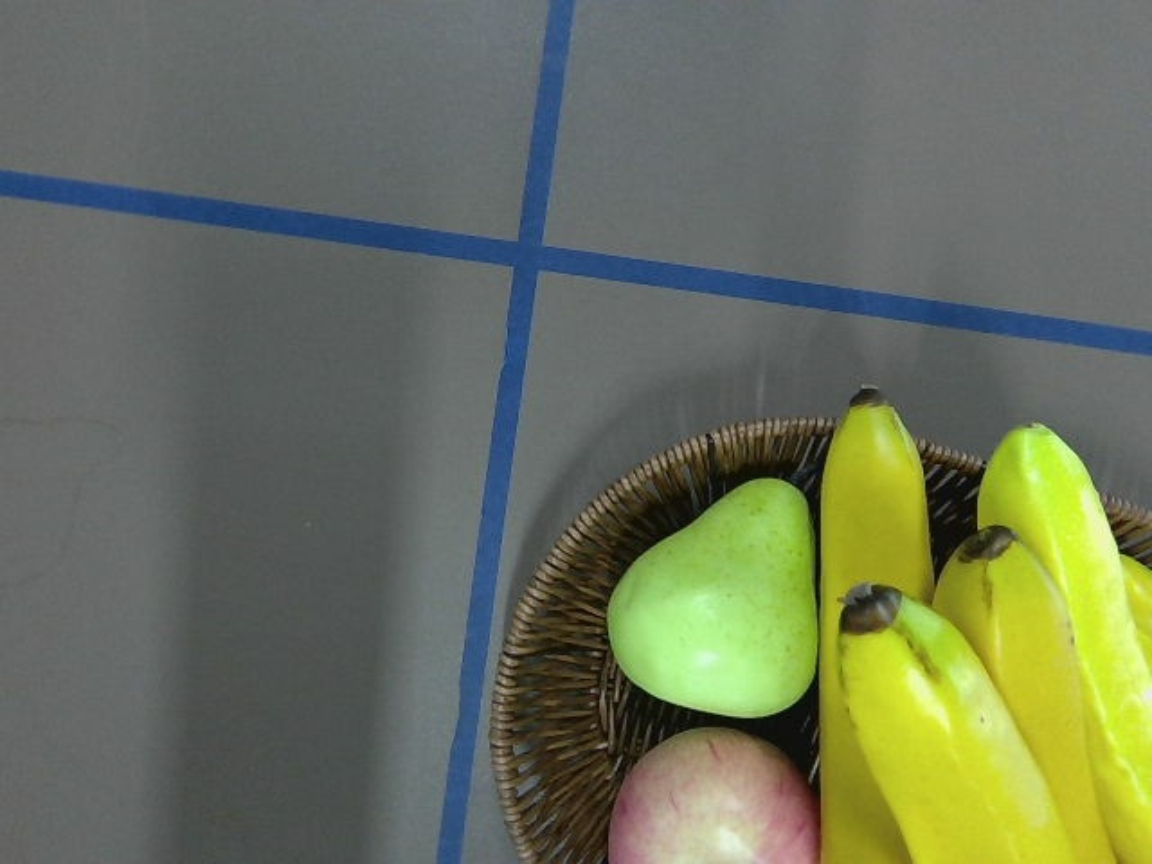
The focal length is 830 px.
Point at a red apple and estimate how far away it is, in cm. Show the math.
Position in the image: (710, 801)
Edge pixels: (620, 796), (812, 796)
Size in pixels = 812 - 620 = 192 px
Real size ~ 6.8 cm
Depth = focal length * real size / size in pixels = 830 * 6.8 / 192 = 29.4 cm
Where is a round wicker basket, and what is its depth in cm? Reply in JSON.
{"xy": [557, 702], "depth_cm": 33.2}
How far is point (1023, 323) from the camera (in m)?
0.349
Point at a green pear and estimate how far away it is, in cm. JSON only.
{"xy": [720, 594], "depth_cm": 28.0}
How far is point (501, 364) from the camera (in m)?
0.343
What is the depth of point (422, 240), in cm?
33.8
